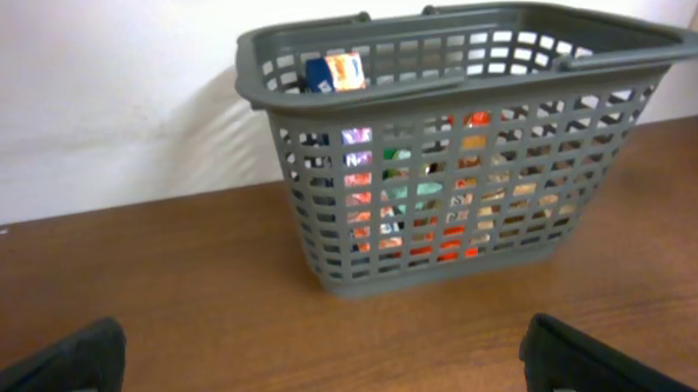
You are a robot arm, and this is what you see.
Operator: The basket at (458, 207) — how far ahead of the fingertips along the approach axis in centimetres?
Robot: about 28.7 cm
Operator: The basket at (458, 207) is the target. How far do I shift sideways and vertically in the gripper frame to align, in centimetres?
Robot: right 12.6 cm, down 10.9 cm
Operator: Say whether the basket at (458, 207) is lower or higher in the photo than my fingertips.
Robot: higher
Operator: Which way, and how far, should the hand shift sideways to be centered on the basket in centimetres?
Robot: right 12.6 cm
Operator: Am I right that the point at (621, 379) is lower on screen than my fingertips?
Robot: yes
